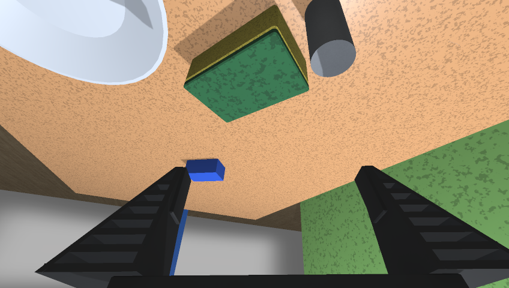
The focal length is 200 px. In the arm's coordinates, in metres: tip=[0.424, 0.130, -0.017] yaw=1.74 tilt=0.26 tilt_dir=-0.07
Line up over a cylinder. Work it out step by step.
Cylinder: at (328, 38)
Going straight down, the gripper lands at: (274, 81)
Gap right in the image ~ 0.026 m
Gap up in the image ~ 0.043 m
Image right, in the arm's axes = (cos(yaw), sin(yaw)) = (cos(1.74), sin(1.74)) = (-0.168, 0.986)
Image up, in the arm's axes = (-sin(yaw), cos(yaw)) = (-0.986, -0.168)
Move = gap right * image right + gap up * image up = 0.026 * (-0.168, 0.986) + 0.043 * (-0.986, -0.168) = (-0.047, 0.018) m
Goal = tip + move = (0.424, 0.130) + (-0.047, 0.018) = (0.377, 0.148) m
Distance to move = sqrt((-0.047)**2 + 0.018**2) = 0.050 m
Lined up to begin with (within 0.02 m)? 0.050 >= 0.02, so no
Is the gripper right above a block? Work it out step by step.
Block: at (205, 170)
Going straight down, the gripper lands at: (274, 81)
Gap right in the image ~ -0.100 m
Gap up in the image ~ -0.210 m
Image right, in the arm's axes = (cos(yaw), sin(yaw)) = (cos(1.74), sin(1.74)) = (-0.168, 0.986)
Image up, in the arm's axes = (-sin(yaw), cos(yaw)) = (-0.986, -0.168)
Move = gap right * image right + gap up * image up = -0.100 * (-0.168, 0.986) + (-0.210) * (-0.986, -0.168) = (0.224, -0.063) m
Goal = tip + move = (0.424, 0.130) + (0.224, -0.063) = (0.648, 0.067) m
Distance to move = sqrt(0.224**2 + (-0.063)**2) = 0.233 m
Lined up (within 0.02 m)? 0.233 >= 0.02, so no
